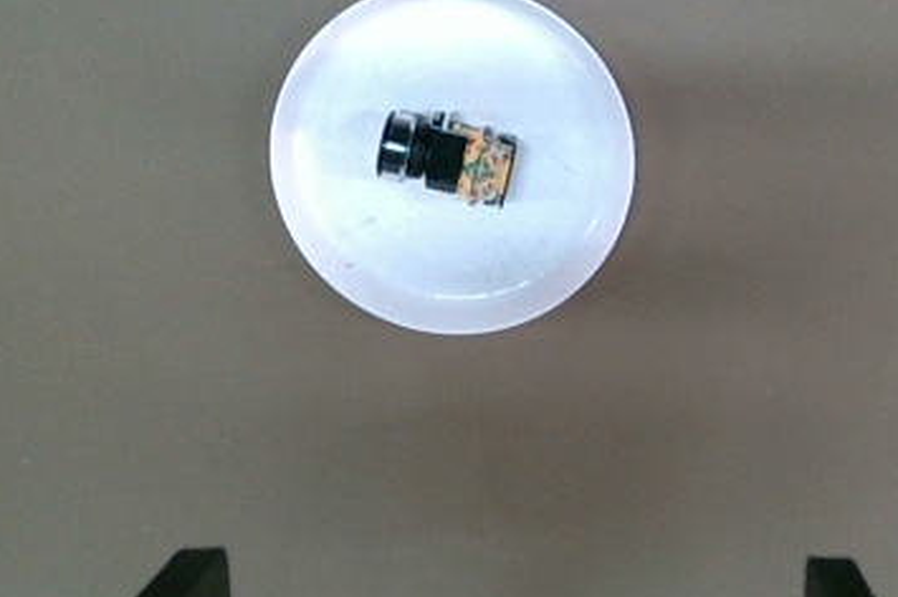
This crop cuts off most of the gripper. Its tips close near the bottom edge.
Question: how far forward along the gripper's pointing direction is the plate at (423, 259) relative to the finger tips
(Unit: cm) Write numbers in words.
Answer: Thirty-seven centimetres

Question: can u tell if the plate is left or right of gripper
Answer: Left

